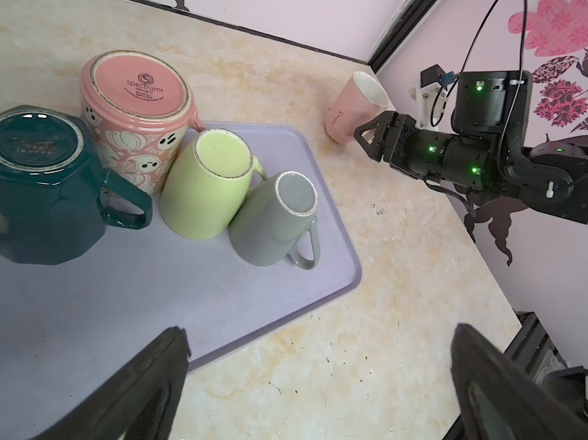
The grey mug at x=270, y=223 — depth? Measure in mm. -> About 295 millimeters
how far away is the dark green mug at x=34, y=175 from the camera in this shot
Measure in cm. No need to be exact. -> About 18 centimeters
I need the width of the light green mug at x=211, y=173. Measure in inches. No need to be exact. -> About 3 inches
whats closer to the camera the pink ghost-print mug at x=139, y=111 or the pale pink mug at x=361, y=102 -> The pink ghost-print mug
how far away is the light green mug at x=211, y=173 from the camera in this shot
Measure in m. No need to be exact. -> About 0.25 meters
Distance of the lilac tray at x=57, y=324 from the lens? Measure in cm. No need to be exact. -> About 23 centimeters
